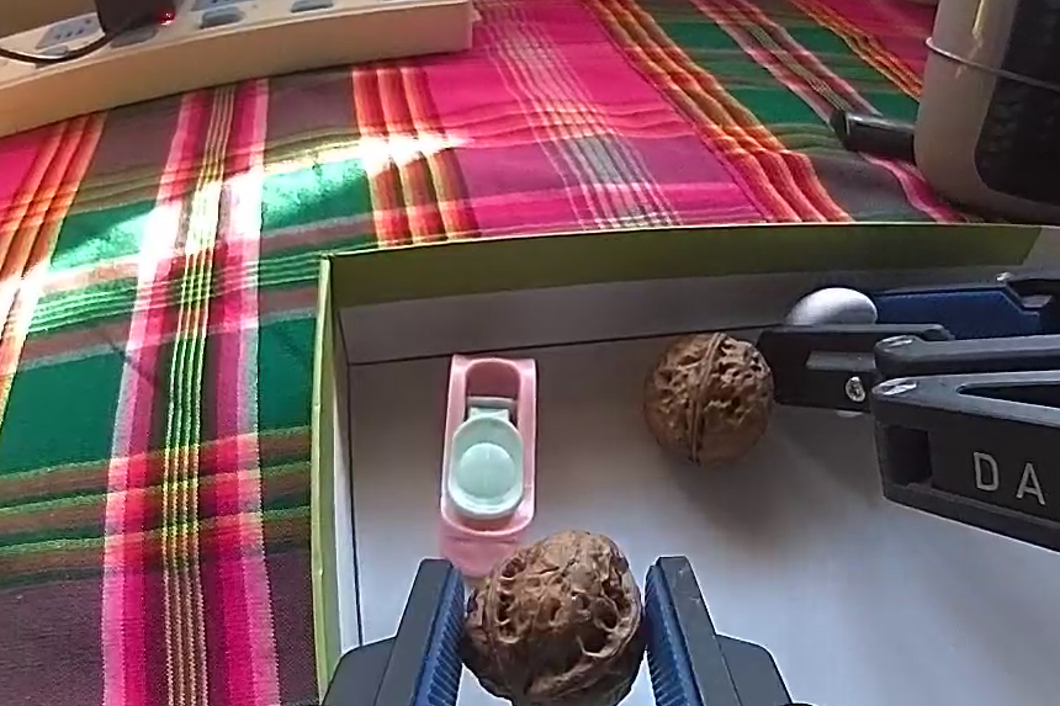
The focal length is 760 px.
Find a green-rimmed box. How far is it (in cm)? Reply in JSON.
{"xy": [965, 648], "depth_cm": 14.4}
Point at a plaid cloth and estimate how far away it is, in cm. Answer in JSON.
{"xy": [136, 520], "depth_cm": 15.2}
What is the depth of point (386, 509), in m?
0.158
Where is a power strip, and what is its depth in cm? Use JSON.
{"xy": [239, 31], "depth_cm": 27.8}
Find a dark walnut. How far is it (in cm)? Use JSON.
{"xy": [554, 637], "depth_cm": 10.5}
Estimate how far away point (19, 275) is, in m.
0.204
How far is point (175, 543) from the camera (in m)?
0.150
